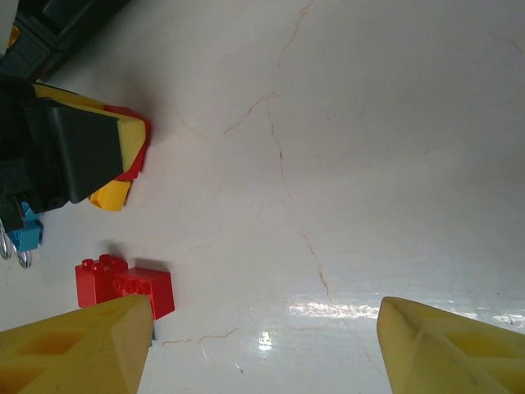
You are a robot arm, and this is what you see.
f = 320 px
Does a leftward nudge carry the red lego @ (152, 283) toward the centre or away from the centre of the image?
away from the centre

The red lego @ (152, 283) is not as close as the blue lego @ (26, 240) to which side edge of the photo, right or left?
left

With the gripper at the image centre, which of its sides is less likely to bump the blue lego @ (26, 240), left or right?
right

